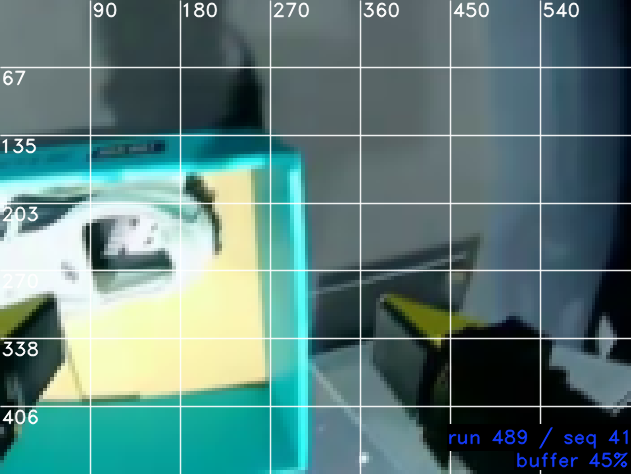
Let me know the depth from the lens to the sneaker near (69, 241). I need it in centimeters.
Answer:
27.0 centimetres
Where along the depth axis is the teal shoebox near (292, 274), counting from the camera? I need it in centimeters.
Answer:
30.0 centimetres
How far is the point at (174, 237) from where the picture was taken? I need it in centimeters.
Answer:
27.8 centimetres
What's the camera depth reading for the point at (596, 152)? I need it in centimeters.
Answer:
150.8 centimetres
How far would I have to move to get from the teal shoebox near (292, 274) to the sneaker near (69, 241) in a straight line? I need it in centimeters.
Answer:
15.7 centimetres
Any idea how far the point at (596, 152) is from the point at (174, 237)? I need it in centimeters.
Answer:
178.2 centimetres
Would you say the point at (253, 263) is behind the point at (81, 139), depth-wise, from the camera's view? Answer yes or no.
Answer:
Yes
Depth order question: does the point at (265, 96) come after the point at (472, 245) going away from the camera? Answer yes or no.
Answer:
No
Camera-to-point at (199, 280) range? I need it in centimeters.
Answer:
41.7 centimetres
